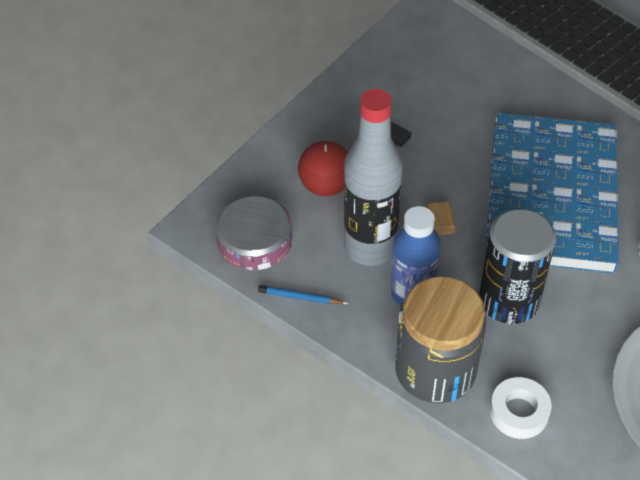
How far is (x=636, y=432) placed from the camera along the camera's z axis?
1.082m

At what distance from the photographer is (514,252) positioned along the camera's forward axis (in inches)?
42.90

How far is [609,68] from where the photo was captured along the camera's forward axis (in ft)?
4.575

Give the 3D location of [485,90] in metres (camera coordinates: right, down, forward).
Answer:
(0.209, -0.189, 1.398)

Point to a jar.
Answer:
[440,339]

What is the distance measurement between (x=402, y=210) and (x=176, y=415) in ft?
2.594

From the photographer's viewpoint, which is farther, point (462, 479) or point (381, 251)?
point (462, 479)

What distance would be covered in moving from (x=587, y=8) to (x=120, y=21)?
1349 millimetres

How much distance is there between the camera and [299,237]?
1259 millimetres

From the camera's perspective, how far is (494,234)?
1.104m

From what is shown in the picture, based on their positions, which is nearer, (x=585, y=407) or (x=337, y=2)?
(x=585, y=407)

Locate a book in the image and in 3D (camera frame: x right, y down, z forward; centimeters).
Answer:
(560, 184), at (27.8, -6.4, 127.6)

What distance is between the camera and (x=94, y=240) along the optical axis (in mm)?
2143

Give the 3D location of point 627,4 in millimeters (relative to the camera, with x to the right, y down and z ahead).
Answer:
(416, -318, 1493)

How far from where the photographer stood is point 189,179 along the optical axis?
7.330 ft

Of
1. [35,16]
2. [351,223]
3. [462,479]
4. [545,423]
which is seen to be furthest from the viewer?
[35,16]

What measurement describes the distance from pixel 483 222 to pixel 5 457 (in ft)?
3.313

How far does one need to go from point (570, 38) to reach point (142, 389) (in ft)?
3.179

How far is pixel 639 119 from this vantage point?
4.455 feet
